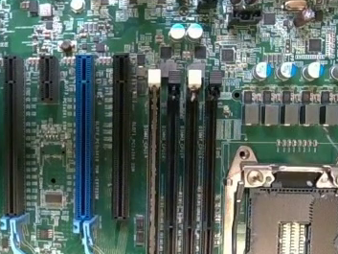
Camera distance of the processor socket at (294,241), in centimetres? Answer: about 21.5 cm
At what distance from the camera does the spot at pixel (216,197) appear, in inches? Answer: about 8.4 in
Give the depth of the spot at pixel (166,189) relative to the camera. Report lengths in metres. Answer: about 0.212 m
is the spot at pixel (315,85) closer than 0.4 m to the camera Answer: yes
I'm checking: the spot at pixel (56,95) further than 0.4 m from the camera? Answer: no
